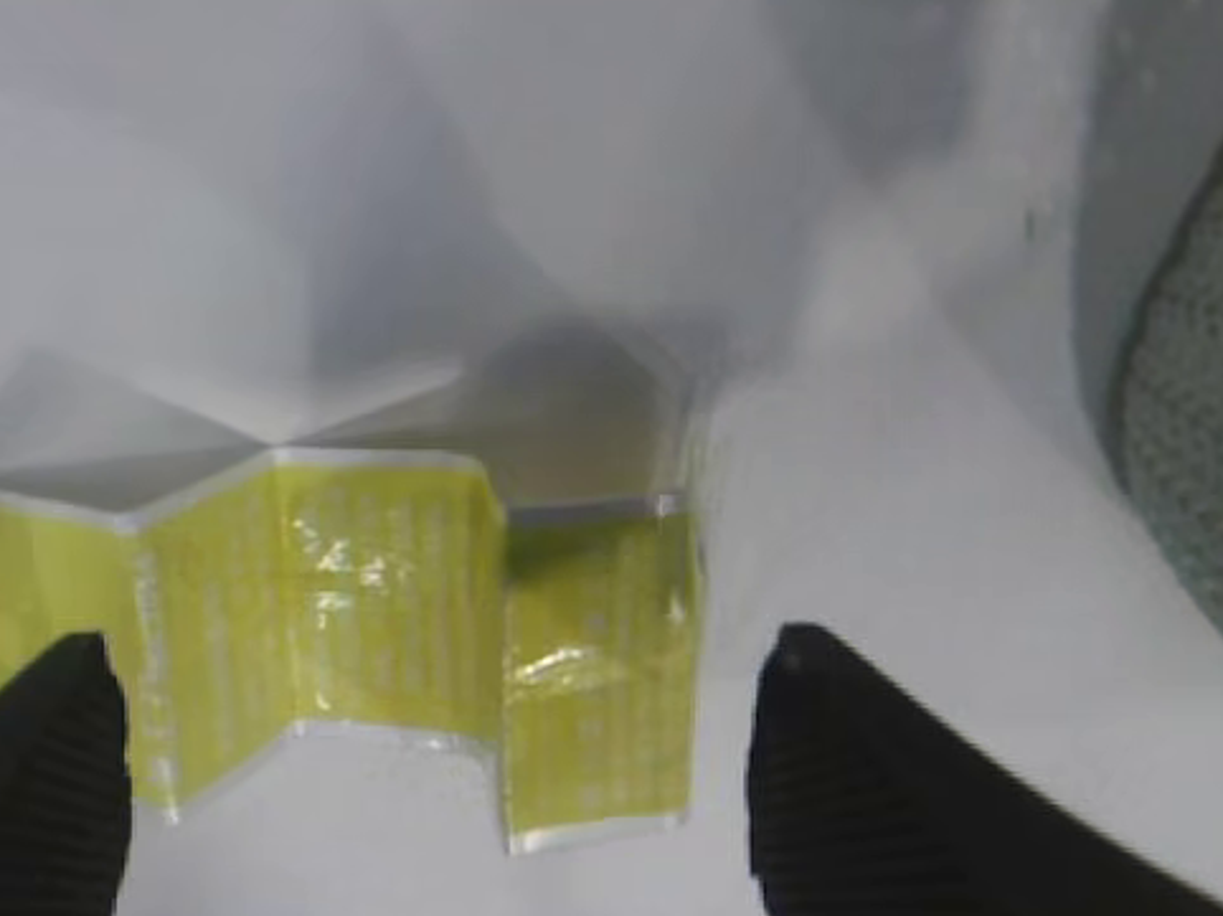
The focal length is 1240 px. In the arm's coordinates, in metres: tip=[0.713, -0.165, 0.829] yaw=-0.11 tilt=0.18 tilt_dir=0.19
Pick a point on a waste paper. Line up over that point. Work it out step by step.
Waste paper: pixel (290, 595)
Where the gripper would land: (391, 536)
Offset right in the image ≈ -0.012 m
Offset up in the image ≈ -0.009 m
Image right, in the arm's axes = (cos(yaw), sin(yaw)) = (cos(-0.11), sin(-0.11)) = (0.994, -0.110)
Image up, in the arm's axes = (-sin(yaw), cos(yaw)) = (0.110, 0.994)
Move = offset right × image right + offset up × image up = -0.012 × (0.994, -0.110) + (-0.009) × (0.110, 0.994) = (-0.013, -0.008) m
Target = tip + move = (0.713, -0.165) + (-0.013, -0.008) = (0.700, -0.173) m
Length of the move = √((-0.013)² + (-0.008)²) = 0.015 m
Lined up before moving (within 0.02 m)? 0.015 < 0.02, so yes
